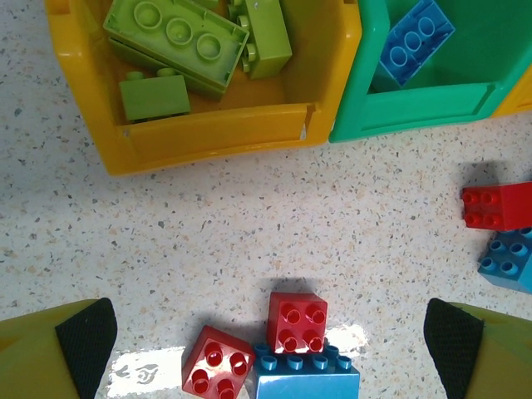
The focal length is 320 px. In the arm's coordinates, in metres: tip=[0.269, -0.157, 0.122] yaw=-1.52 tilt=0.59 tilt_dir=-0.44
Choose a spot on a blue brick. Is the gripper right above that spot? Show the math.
Blue brick: at (318, 376)
Going straight down, the gripper lands at: (217, 261)
Error right in the picture ≈ 0.054 m
Error up in the picture ≈ -0.063 m
Picture right, in the arm's axes = (cos(yaw), sin(yaw)) = (cos(-1.52), sin(-1.52)) = (0.051, -0.999)
Picture up, in the arm's axes = (-sin(yaw), cos(yaw)) = (0.999, 0.051)
Move = error right · picture right + error up · picture up = 0.054 · (0.051, -0.999) + (-0.063) · (0.999, 0.051) = (-0.060, -0.057) m
Target = tip + move = (0.269, -0.157) + (-0.060, -0.057) = (0.209, -0.214) m
Distance to move = √((-0.060)² + (-0.057)²) = 0.083 m
Lined up (within 0.02 m)? 0.083 ≥ 0.02, so no
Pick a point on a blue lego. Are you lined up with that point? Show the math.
Blue lego: at (507, 263)
Going straight down, the gripper lands at: (217, 261)
Error right in the picture ≈ 0.209 m
Error up in the picture ≈ -0.008 m
Picture right, in the arm's axes = (cos(yaw), sin(yaw)) = (cos(-1.52), sin(-1.52)) = (0.051, -0.999)
Picture up, in the arm's axes = (-sin(yaw), cos(yaw)) = (0.999, 0.051)
Move = error right · picture right + error up · picture up = 0.209 · (0.051, -0.999) + (-0.008) · (0.999, 0.051) = (0.003, -0.209) m
Target = tip + move = (0.269, -0.157) + (0.003, -0.209) = (0.272, -0.366) m
Distance to move = √(0.003² + (-0.209)²) = 0.209 m
Lined up (within 0.02 m)? 0.209 ≥ 0.02, so no
